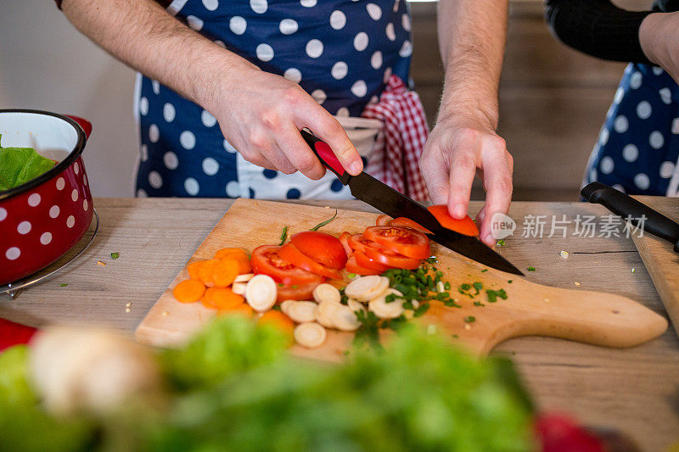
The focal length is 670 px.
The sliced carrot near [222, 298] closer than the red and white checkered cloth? yep
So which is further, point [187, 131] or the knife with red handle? point [187, 131]
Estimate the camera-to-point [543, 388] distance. 0.586 metres
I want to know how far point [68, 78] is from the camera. 1.318 metres
